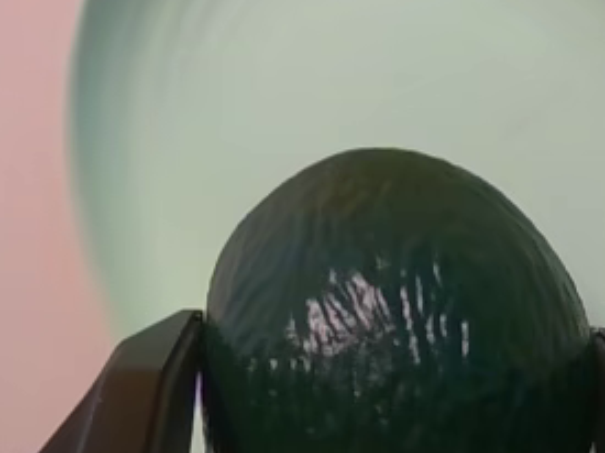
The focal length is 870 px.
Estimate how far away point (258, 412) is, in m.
0.10
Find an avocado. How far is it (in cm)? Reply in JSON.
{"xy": [397, 388], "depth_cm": 9.8}
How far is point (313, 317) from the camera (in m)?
0.10
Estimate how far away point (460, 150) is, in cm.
18.6
